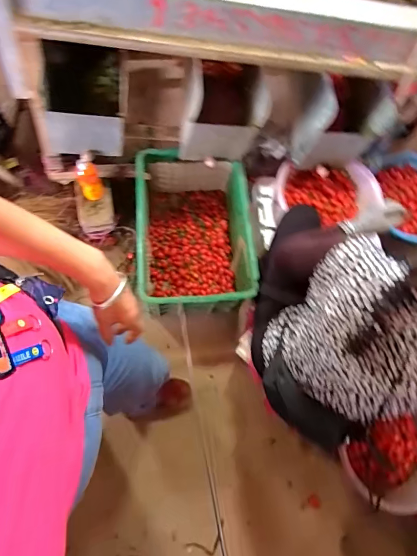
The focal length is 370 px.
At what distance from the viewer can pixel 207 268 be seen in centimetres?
143.6

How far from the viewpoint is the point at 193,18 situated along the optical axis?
801 millimetres

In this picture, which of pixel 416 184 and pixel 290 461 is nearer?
pixel 290 461

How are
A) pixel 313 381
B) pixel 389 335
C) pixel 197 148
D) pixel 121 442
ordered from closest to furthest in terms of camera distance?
1. pixel 389 335
2. pixel 313 381
3. pixel 197 148
4. pixel 121 442

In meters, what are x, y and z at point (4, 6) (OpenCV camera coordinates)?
(-0.459, -0.611, 0.736)

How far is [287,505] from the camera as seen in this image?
1300 mm

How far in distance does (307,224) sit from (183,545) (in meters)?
1.044

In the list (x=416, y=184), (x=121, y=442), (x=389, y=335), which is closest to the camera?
(x=389, y=335)

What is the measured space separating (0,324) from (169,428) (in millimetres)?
1167

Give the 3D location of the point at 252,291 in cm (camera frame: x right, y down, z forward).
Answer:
(13.4, 3.4, 115.2)

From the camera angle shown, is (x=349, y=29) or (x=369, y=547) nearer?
(x=349, y=29)

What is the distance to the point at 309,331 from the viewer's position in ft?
2.737

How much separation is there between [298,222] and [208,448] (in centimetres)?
82.2

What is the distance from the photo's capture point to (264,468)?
51.40 inches

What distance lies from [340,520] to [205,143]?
4.169 ft

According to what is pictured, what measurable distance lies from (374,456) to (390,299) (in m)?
0.861

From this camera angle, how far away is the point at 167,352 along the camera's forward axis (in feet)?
4.481

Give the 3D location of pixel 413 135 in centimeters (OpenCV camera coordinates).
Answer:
(103.5, -72.7, 182.7)

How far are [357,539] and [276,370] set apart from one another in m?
0.742

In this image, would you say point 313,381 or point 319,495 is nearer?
point 313,381

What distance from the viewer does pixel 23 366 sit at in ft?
0.929

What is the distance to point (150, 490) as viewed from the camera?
1.287 metres

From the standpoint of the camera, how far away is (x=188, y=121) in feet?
3.315
